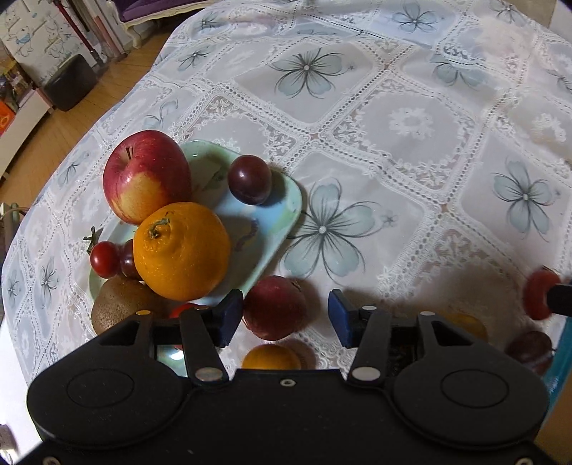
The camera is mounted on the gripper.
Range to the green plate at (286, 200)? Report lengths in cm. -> 20.4 centimeters
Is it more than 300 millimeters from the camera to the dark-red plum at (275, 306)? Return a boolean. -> false
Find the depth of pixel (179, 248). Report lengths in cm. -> 14.2 centimeters
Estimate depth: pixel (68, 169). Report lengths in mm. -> 296 millimeters
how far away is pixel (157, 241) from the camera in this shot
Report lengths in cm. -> 13.9 centimeters
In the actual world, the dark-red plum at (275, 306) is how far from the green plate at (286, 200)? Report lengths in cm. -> 9.1 centimeters
